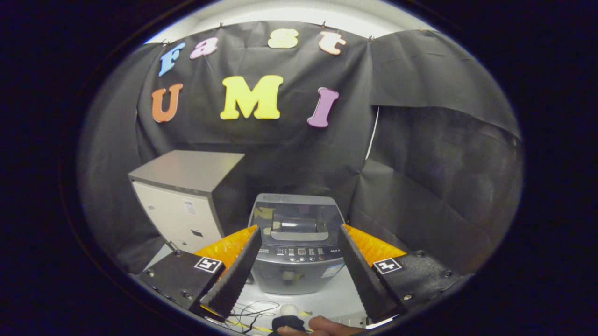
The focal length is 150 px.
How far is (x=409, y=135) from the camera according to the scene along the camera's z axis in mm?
579

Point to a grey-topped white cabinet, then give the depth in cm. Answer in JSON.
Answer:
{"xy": [184, 200], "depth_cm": 30.8}

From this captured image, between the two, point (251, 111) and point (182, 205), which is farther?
point (251, 111)

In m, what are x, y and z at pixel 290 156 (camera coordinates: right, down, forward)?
(-0.066, -0.081, 0.757)

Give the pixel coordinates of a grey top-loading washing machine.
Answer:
[297,242]

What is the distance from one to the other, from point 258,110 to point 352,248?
690 millimetres

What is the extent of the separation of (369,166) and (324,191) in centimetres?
32.0

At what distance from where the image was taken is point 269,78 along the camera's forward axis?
553 millimetres

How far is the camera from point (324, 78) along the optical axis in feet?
1.925

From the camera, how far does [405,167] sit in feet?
2.034

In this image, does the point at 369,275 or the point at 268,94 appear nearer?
the point at 369,275

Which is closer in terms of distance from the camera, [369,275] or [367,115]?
[369,275]

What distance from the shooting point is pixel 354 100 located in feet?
2.202

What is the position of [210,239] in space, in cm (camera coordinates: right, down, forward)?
(-30.6, 25.8, 37.1)

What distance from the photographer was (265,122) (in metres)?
0.654

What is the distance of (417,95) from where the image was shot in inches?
17.64

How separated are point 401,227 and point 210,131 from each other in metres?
1.105

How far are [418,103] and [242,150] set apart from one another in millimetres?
893

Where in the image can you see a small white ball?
[288, 309]

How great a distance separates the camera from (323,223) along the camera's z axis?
0.496m
